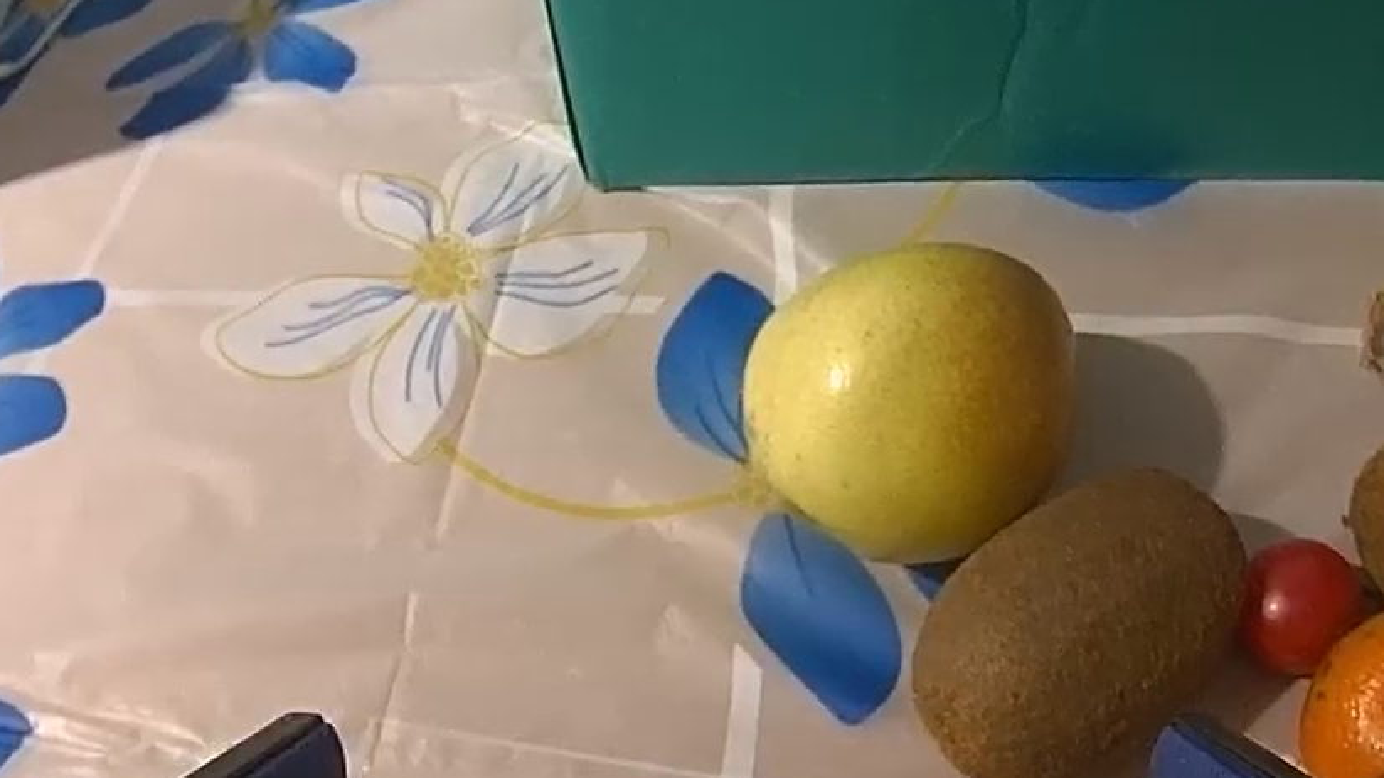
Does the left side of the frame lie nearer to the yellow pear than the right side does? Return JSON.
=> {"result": "no"}
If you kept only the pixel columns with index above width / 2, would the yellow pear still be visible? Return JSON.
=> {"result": "yes"}
